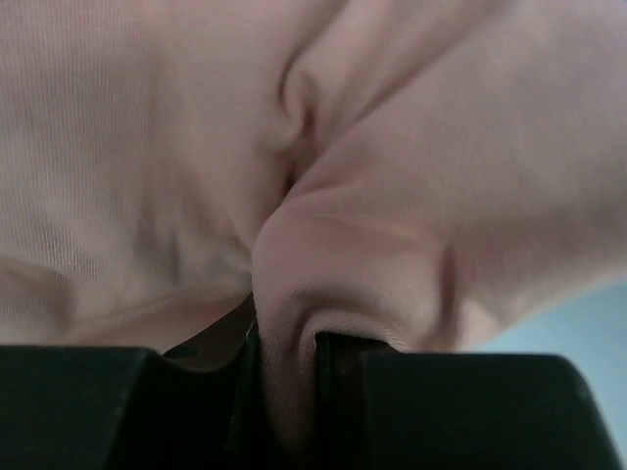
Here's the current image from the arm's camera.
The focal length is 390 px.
Input: Tell me how far into the scene the dusty-pink t-shirt at (372, 197) sits, measured from the camera. No need to be exact.
Output: 13 centimetres
Input: What distance separates the surface at (461, 293) from the camera? No need to be exact.
Output: 13 centimetres
Input: Judge whether the surface at (152, 327) lies more than 40 centimetres away from the camera.
Output: no
Input: How far off is the surface at (187, 308) from whoever took this picture? No need to be exact.
Output: 16 centimetres
Input: Give the depth of the surface at (121, 120) relative to the camera. No need to be exact.
Output: 13 centimetres
Input: Is the surface at (307, 27) less than 20 centimetres away from where the picture was taken?
Output: yes
Input: Estimate how far from the lens the surface at (457, 264) is. No need to be exact.
Output: 13 centimetres
